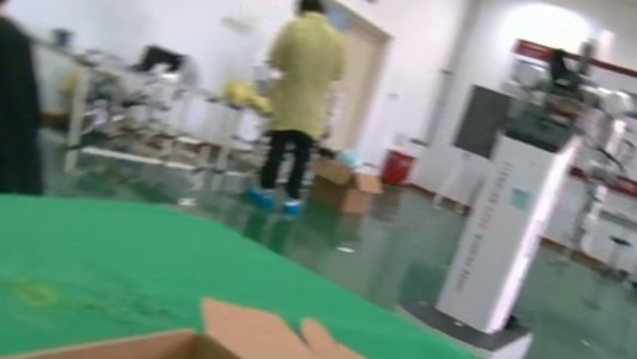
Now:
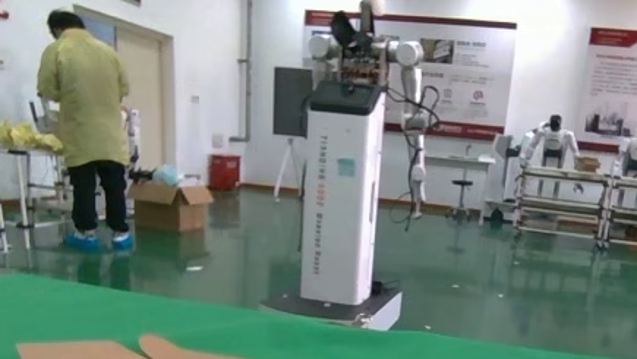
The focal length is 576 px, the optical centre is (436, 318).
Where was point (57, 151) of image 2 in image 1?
[265, 114]
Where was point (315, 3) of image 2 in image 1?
[528, 34]
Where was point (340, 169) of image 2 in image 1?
[513, 198]
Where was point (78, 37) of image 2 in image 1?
[316, 20]
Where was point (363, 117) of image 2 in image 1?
[552, 155]
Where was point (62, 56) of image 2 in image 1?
[297, 33]
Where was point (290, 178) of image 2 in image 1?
[455, 190]
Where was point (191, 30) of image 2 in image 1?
[410, 35]
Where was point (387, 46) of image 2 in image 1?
[597, 91]
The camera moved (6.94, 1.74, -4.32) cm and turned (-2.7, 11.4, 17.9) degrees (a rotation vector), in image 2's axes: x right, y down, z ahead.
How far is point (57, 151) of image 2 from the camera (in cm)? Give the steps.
Same point in image 1: (265, 114)
Lens distortion: small
With the camera's turn undone = (265, 114) rotated by (2.7, -11.4, -17.9) degrees = (60, 151)
Shift in x = 60 - 57 = 3 px, too small to triangulate
Estimated depth: about 401.0 cm
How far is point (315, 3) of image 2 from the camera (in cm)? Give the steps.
Same point in image 1: (528, 34)
Lens distortion: small
With the camera's turn undone = (528, 34) rotated by (2.7, -11.4, -17.9) degrees = (317, 2)
Shift in x = 317 - 315 = 2 px, too small to triangulate
Estimated depth: about 642.0 cm
